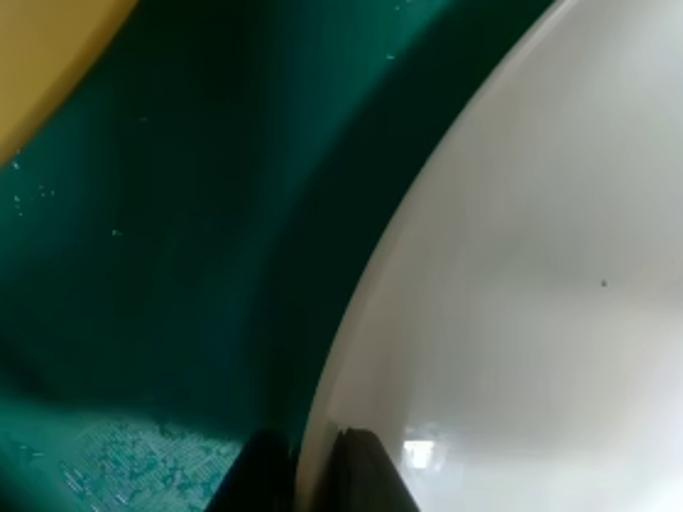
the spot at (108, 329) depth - 9.8 centimetres
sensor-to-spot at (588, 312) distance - 10.0 centimetres
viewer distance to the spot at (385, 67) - 8.8 centimetres
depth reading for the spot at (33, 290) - 9.6 centimetres
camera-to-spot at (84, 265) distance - 9.5 centimetres
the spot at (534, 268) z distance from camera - 9.6 centimetres
